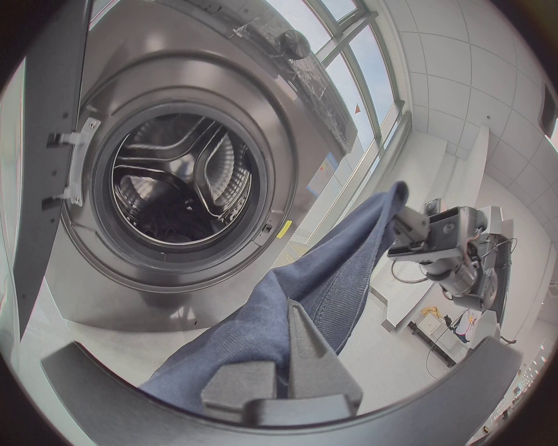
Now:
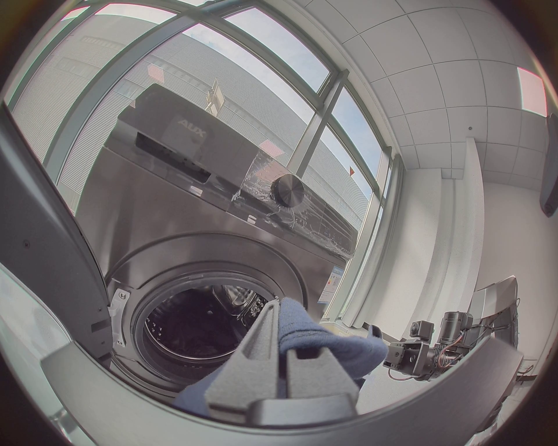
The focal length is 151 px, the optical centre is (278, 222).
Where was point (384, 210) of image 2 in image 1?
[381, 159]
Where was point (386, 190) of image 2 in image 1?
[387, 141]
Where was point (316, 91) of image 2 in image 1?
[338, 19]
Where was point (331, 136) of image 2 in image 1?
[343, 66]
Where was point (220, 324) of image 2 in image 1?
[198, 219]
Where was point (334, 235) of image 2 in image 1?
[335, 114]
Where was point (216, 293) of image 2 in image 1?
[197, 186]
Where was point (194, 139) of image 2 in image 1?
out of view
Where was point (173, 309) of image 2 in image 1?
[150, 201]
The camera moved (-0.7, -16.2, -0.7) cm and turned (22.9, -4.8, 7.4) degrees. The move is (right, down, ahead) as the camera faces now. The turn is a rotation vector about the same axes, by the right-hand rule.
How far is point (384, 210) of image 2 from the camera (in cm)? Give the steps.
Match in image 1: (381, 159)
Lens distortion: too large to triangulate
Depth ~ 201.2 cm
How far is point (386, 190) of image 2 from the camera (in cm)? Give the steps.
Match in image 1: (387, 141)
Lens distortion: too large to triangulate
Depth ~ 207.4 cm
